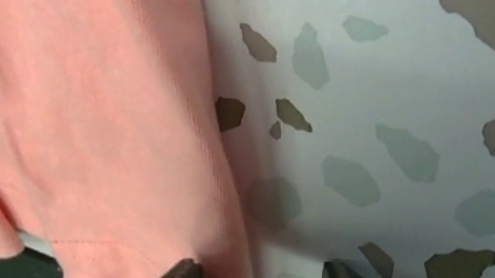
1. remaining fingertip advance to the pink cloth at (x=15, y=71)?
~1.5in
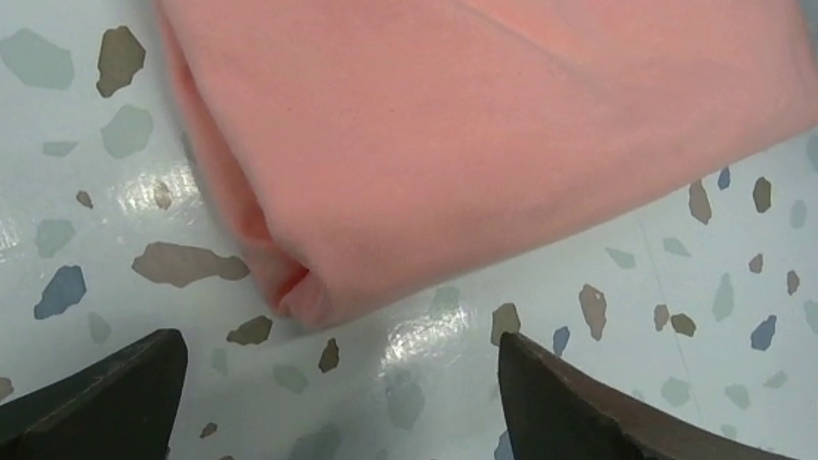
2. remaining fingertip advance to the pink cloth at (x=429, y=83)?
~2.3in
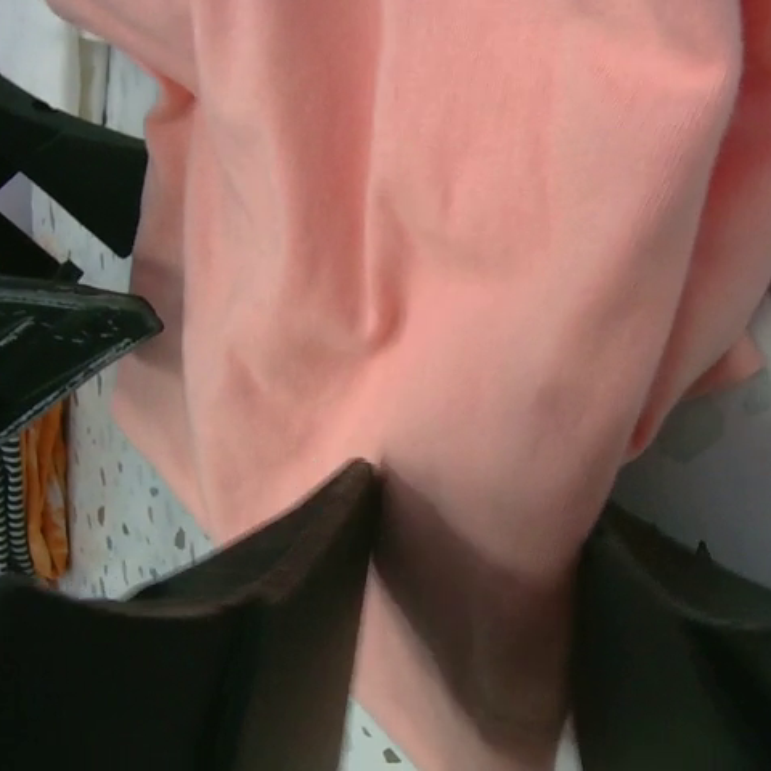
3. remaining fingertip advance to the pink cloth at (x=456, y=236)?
~0.5in
